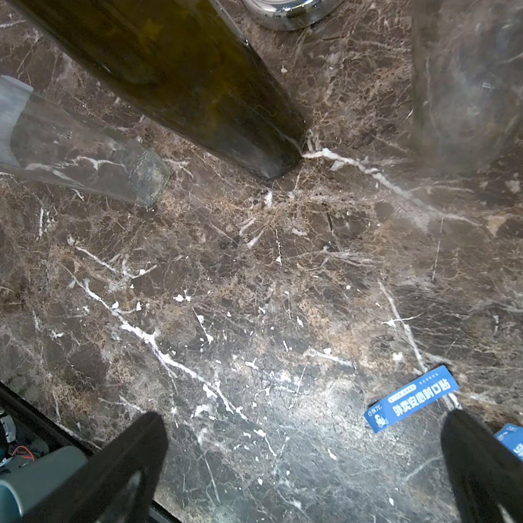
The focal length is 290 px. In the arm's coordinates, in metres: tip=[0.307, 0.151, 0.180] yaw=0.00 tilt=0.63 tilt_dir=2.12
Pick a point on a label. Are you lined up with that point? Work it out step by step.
Label: pixel (1, 120)
Going straight down, the gripper lands at: (374, 335)
Error right in the image ≈ -0.252 m
Error up in the image ≈ 0.152 m
Image right, in the arm's axes = (cos(yaw), sin(yaw)) = (cos(0.00), sin(0.00)) = (1.000, 0.000)
Image up, in the arm's axes = (-sin(yaw), cos(yaw)) = (0.000, 1.000)
Move = error right × image right + error up × image up = -0.252 × (1.000, 0.000) + 0.152 × (0.000, 1.000) = (-0.252, 0.152) m
Target = tip + move = (0.307, 0.151) + (-0.252, 0.152) = (0.055, 0.303) m
Distance to move = √((-0.252)² + 0.152²) = 0.294 m
Lined up (within 0.02 m)? 0.294 ≥ 0.02, so no
